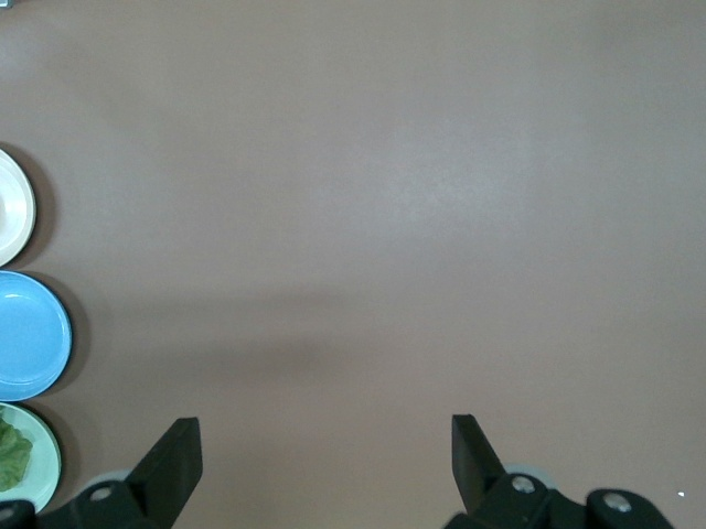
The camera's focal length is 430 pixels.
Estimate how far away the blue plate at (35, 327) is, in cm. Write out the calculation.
Real size ≈ 17.4 cm
Opposite edges: (35, 280), (35, 395)
Apparent size = 395 − 280 = 115 px
Depth = focal length × real size ÷ apparent size = 430 × 17.4 ÷ 115 = 65.1 cm
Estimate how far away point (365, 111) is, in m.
0.61
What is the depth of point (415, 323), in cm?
63.7
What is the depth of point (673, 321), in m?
0.63
